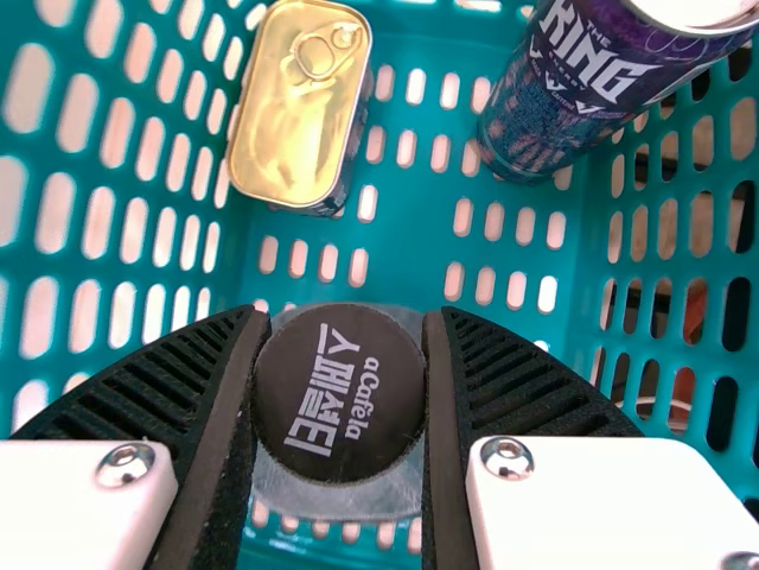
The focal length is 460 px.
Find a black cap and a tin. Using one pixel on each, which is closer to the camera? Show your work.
Black cap: pixel (338, 377), depth ≈ 9.8 cm
Tin: pixel (301, 119), depth ≈ 22.2 cm
Compare the depths: 9.8 < 22.2
Closer: black cap
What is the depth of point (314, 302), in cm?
26.9
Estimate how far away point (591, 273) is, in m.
0.247
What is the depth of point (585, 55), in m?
0.136
